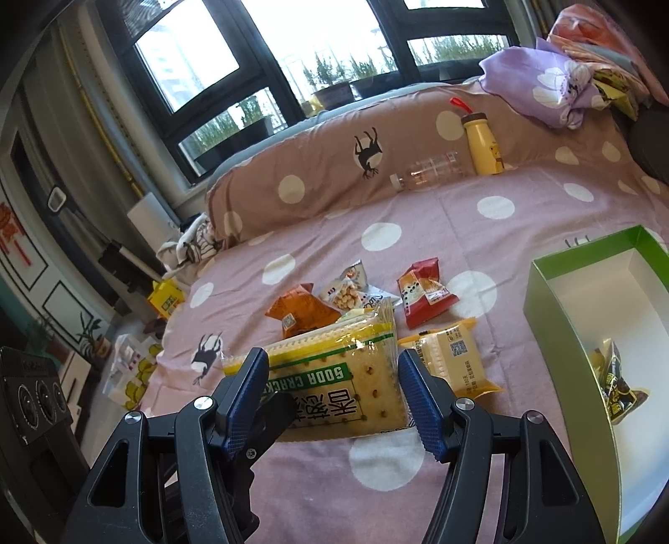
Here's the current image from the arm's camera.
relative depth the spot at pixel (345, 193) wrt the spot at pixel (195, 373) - 20.7 cm
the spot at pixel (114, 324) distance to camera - 166.7 cm
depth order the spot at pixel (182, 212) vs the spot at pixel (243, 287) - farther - The spot at pixel (182, 212)
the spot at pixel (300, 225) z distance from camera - 55.1 cm
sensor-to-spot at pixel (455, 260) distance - 30.8 cm
